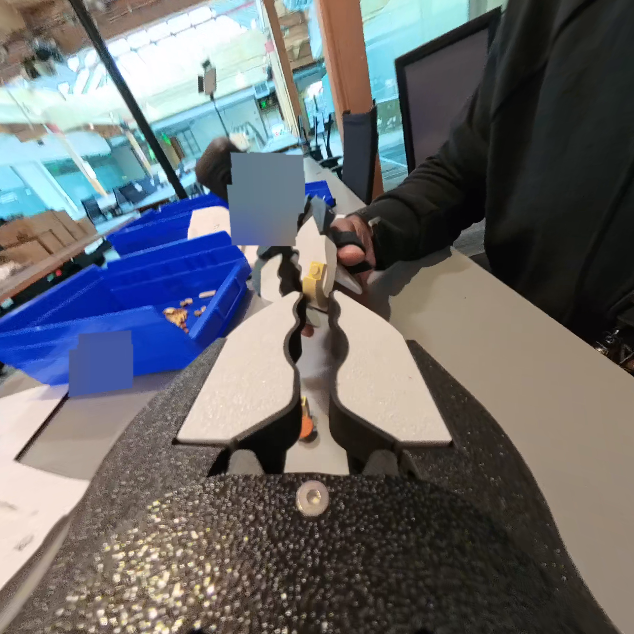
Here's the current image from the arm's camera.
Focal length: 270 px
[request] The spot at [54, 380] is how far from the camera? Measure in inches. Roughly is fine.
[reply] 15 inches
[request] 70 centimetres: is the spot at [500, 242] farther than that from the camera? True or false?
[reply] False
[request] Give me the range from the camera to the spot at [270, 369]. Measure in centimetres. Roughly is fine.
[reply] 8 centimetres
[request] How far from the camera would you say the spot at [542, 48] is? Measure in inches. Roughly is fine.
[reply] 9 inches
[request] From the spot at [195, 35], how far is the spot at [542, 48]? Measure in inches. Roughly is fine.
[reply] 263 inches
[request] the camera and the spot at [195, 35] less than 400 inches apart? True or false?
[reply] True
